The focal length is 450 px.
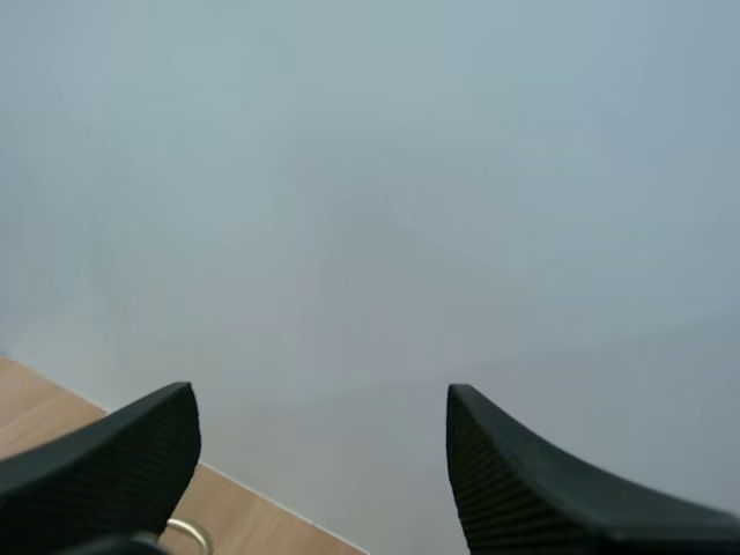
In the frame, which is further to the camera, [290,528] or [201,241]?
[290,528]

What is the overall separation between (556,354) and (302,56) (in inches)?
8.38

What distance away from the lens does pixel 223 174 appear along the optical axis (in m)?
0.294

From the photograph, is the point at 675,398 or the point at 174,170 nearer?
the point at 675,398

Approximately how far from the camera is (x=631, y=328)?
0.734ft

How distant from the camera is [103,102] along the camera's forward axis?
1.025 feet

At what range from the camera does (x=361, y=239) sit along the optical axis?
0.887ft

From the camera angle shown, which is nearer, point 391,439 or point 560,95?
point 560,95

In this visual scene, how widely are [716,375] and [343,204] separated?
0.211 metres

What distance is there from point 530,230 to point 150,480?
0.640 feet

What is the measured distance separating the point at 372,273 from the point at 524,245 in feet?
0.302

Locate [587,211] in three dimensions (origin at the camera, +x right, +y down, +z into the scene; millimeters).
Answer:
(101, -34, 210)

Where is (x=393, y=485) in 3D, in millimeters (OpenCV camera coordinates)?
(16, 160, 352)

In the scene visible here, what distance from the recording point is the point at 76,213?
38.0 centimetres

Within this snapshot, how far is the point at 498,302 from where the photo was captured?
249 millimetres

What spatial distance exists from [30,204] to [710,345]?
0.520 m

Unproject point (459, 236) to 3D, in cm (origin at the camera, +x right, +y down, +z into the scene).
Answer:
(4.7, -2.5, 24.3)

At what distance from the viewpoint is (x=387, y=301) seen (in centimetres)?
28.1

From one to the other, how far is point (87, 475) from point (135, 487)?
16 mm

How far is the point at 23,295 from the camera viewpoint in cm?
48.2

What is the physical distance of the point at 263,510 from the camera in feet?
1.424

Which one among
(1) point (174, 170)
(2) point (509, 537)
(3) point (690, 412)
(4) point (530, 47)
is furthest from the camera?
(1) point (174, 170)

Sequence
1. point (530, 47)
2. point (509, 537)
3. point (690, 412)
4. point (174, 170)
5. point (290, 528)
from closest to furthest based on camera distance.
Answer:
point (509, 537) → point (530, 47) → point (690, 412) → point (174, 170) → point (290, 528)
